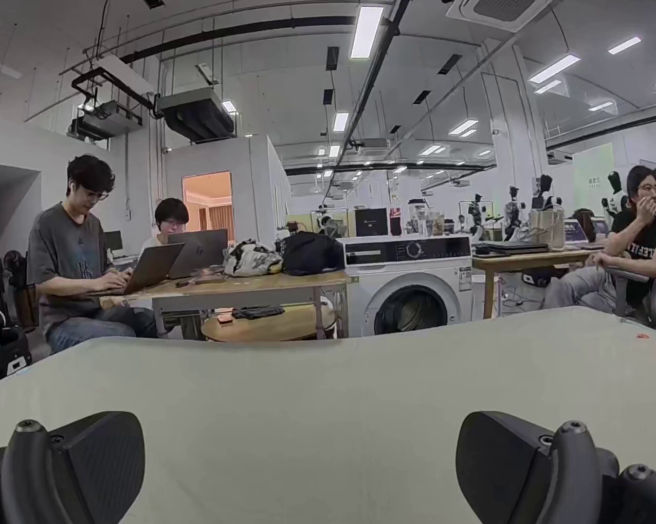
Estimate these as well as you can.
Measure the spot at pixel x=110, y=266 to the spot at pixel x=310, y=69, straight line. Give it in feet.
23.4
Figure out whether the spot at pixel x=82, y=172 or the spot at pixel x=110, y=125 is nearer the camera.
spot at pixel x=82, y=172
How far off is the spot at pixel x=140, y=297 from the spot at pixel x=319, y=280, in feet?
2.2
How far back from the lens is the spot at pixel x=281, y=120, in feet?
25.9
Estimate the camera's range to the spot at pixel x=110, y=266. Give it in feet.
4.3
Determine whether the spot at pixel x=310, y=69 or the spot at pixel x=140, y=297 is closer to the camera.
spot at pixel x=140, y=297
Where along the depth axis is the spot at pixel x=319, y=280, counting from the camera, in feet?
3.3
